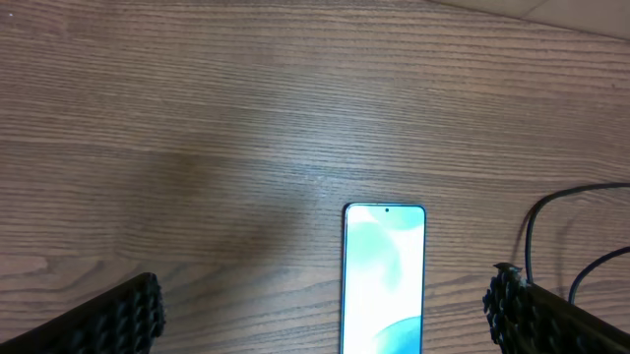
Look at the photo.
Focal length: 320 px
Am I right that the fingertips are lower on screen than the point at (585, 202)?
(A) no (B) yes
B
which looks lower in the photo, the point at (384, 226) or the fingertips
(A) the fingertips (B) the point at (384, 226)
A
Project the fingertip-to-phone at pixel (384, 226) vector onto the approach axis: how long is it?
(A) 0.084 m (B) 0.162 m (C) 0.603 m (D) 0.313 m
B
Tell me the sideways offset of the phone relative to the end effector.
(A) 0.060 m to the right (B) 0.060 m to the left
A
